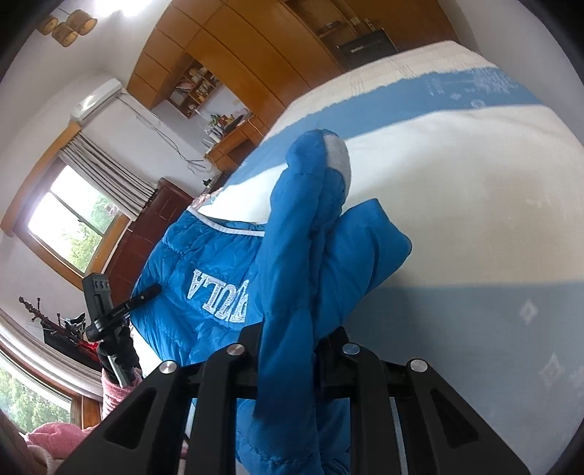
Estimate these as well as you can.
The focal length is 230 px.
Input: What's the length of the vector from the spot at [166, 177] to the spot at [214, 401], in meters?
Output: 3.054 m
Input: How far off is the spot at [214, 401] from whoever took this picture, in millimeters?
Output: 51 mm
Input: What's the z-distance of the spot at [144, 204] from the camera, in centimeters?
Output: 215.9 cm
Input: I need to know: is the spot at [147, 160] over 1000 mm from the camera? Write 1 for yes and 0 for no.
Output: 1
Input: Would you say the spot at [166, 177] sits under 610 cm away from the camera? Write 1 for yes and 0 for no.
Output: 1
